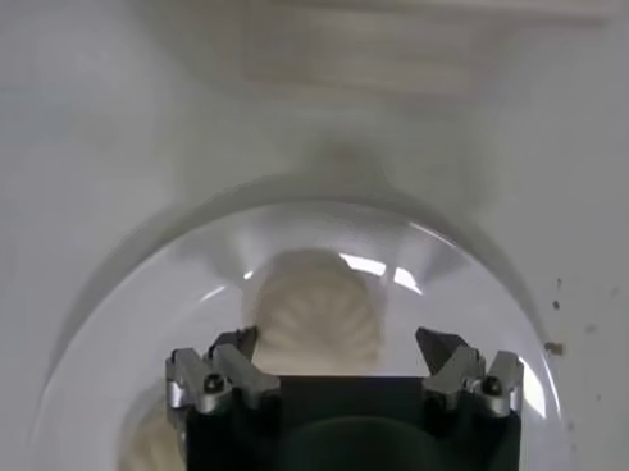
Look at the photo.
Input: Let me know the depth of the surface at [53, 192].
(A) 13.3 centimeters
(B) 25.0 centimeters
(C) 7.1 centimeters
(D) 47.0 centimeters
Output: B
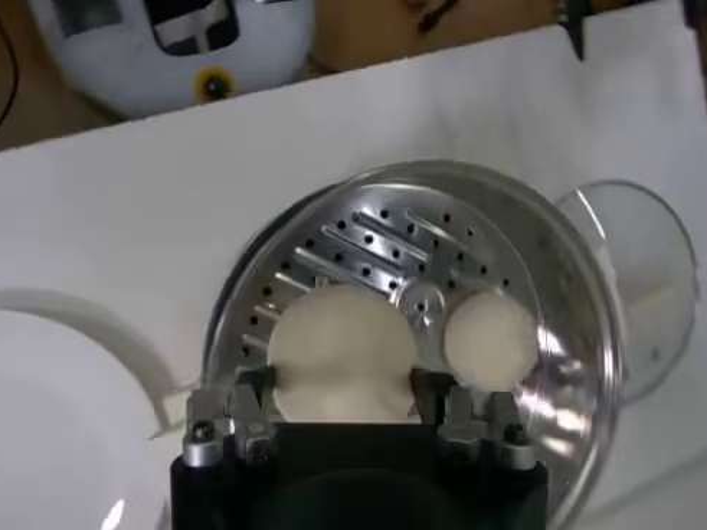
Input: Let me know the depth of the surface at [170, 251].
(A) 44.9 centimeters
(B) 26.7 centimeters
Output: A
